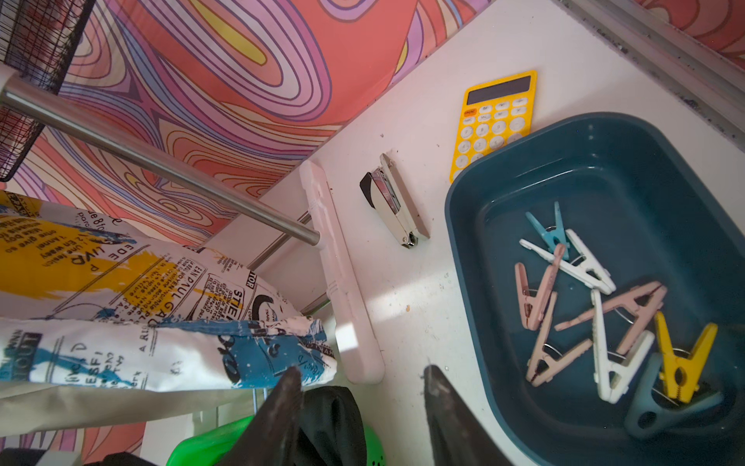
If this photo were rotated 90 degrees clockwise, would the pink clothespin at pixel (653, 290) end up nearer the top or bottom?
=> Bottom
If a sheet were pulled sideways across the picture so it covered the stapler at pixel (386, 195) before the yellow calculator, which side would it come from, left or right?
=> Left
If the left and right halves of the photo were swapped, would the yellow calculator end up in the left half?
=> Yes
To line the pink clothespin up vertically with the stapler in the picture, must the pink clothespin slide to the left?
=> Yes
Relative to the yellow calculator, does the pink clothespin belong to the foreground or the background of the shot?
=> The foreground
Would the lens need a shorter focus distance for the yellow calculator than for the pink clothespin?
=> No
